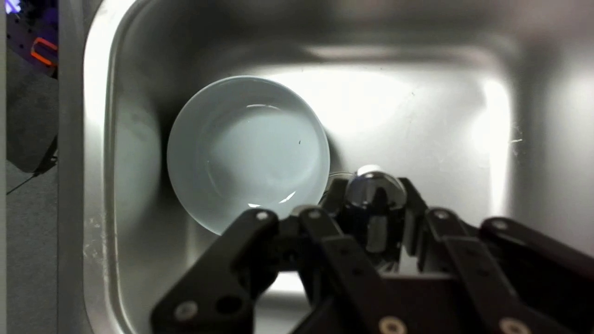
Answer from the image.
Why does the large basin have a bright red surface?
The basin is not red; it has a silver-coloured metallic surface.
What is the depth value of the spot at pixel column 536, row 41 (mm)?
about 352mm
The pale bowl seen at column 248, row 153 vs the spot at pixel column 132, row 177: how much deeper into the scene is the first (mm)?
about 110mm
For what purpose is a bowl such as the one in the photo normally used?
It is normally used for holding or serving food.
Does the camera see the spot at pixel column 289, row 267 from a shorter distance than the spot at pixel column 231, row 74?
yes
Along the viewing direction, how far away is the spot at pixel column 274, row 87 (mm)?
about 387mm
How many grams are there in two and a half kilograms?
2,500 grams
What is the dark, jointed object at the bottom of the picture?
It is a black mechanical gripper.
